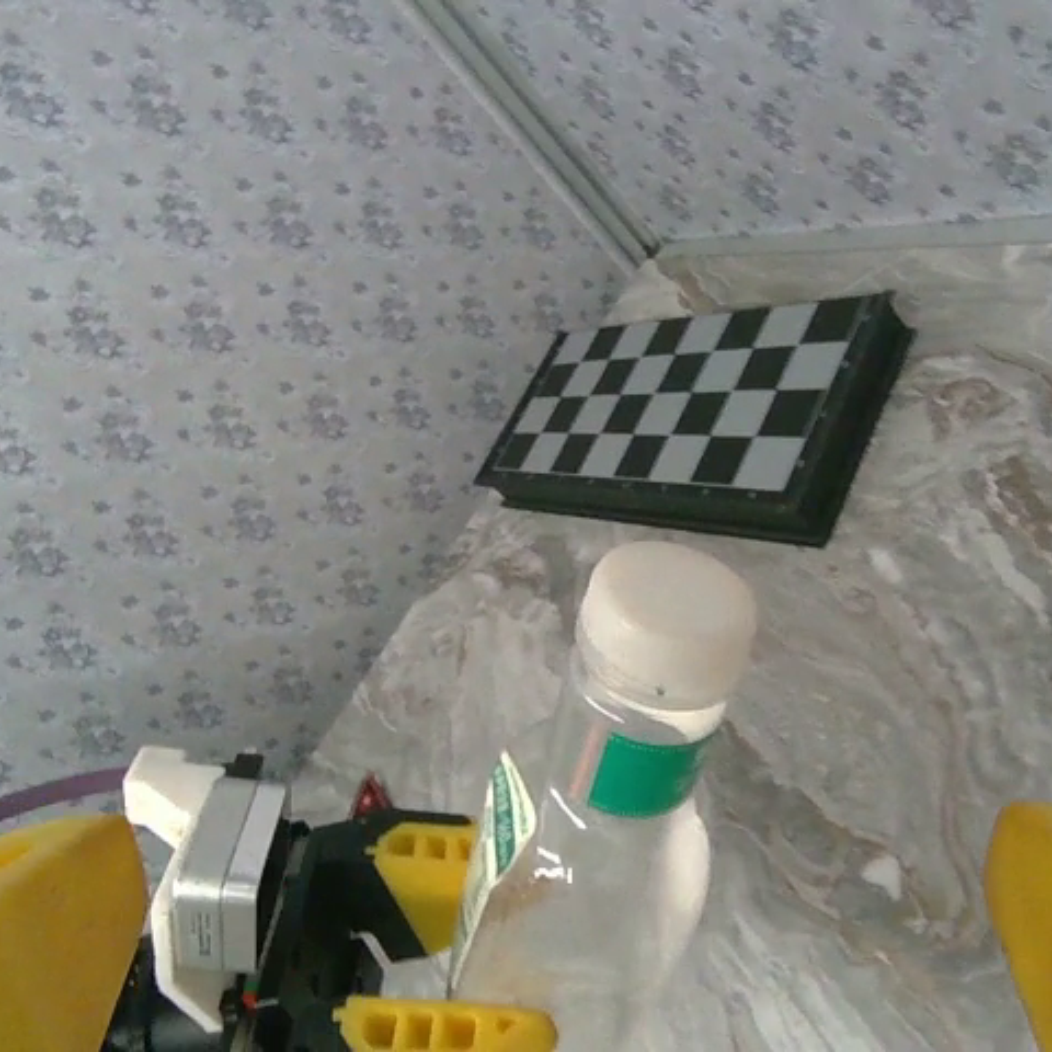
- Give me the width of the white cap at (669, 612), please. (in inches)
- 1.6 in, roughly.
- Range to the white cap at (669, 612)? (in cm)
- It's about 18.7 cm away.
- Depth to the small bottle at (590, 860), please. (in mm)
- I'd say 218 mm.
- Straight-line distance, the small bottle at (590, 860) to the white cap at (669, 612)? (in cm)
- About 7.5 cm apart.
